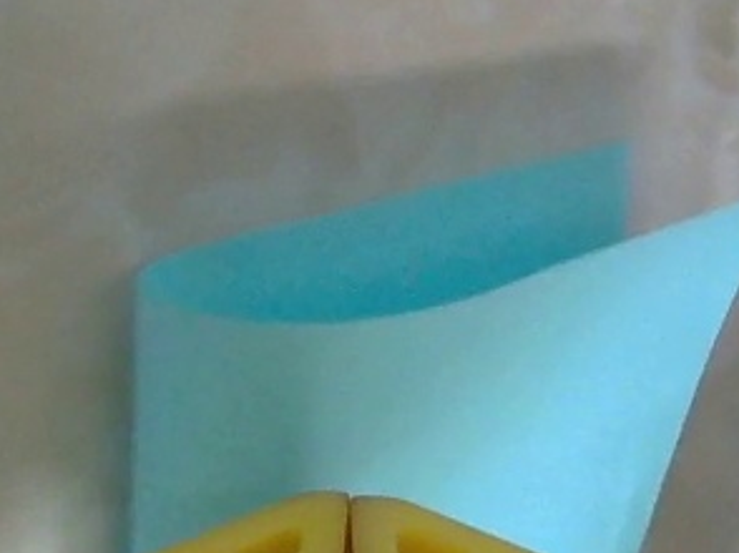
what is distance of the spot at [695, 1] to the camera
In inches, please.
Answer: Maybe 6.4 inches.
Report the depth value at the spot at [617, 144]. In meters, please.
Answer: Roughly 0.156 meters.
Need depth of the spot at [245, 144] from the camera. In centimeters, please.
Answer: The camera is 10.7 centimeters from the spot at [245, 144].
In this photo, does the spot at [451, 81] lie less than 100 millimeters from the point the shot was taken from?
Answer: No
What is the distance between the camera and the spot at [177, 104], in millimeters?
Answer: 100 millimeters or so.
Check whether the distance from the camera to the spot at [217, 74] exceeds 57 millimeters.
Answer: Yes
